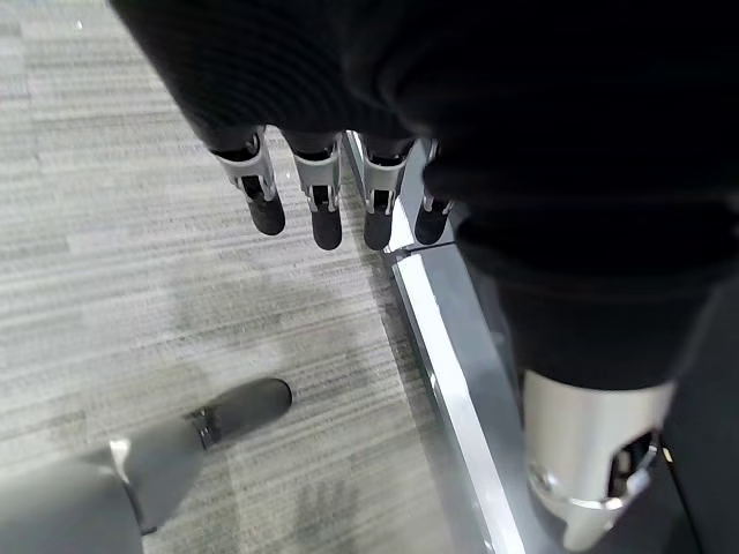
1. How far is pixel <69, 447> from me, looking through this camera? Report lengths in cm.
Close to 43.2 centimetres.
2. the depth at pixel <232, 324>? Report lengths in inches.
That's 20.0 inches.
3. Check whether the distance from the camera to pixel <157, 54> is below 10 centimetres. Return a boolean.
true
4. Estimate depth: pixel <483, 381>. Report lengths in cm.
That's 44.5 centimetres.
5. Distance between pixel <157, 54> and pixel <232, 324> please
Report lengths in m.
I get 0.481 metres.
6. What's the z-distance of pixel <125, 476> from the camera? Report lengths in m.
Estimated at 0.218 metres.
